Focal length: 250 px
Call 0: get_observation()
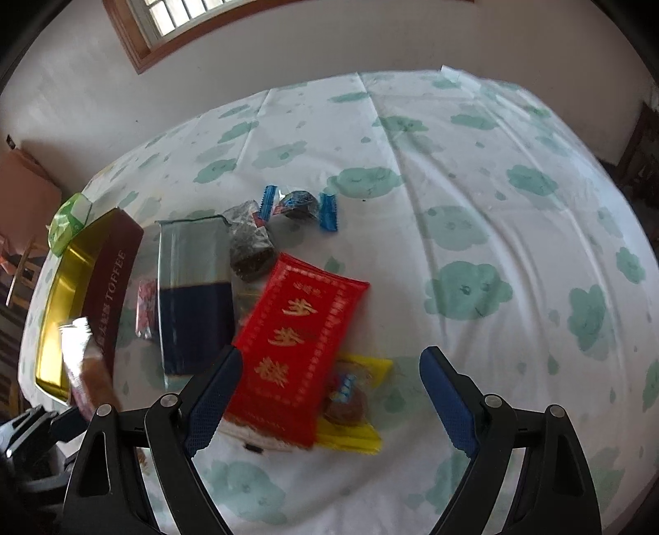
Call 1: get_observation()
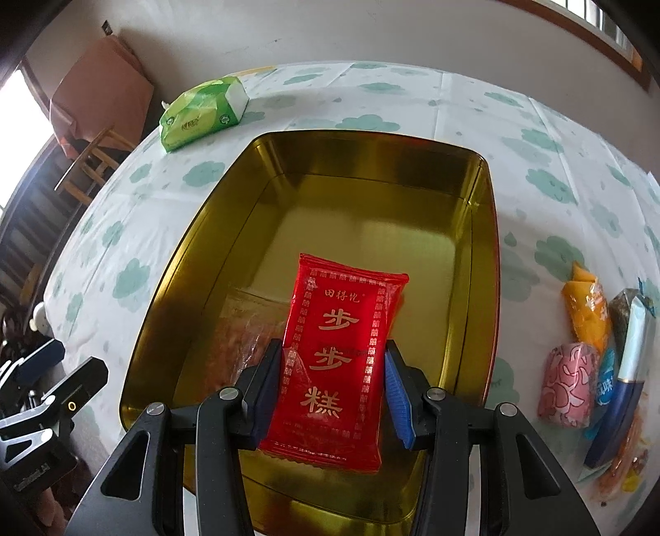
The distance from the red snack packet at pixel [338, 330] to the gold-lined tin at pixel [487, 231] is 10.0 centimetres.
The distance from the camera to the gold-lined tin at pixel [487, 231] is 12.3 centimetres.
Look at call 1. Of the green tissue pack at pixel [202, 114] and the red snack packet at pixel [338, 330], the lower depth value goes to the red snack packet.
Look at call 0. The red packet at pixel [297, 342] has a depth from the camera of 13.1 centimetres.
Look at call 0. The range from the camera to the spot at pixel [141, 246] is 24.6 centimetres.
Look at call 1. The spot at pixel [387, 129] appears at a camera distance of 23.2 centimetres.
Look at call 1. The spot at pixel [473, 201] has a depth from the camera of 15.9 centimetres.
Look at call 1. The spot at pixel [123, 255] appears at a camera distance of 22.6 centimetres.
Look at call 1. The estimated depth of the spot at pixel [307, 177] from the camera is 20.9 centimetres.
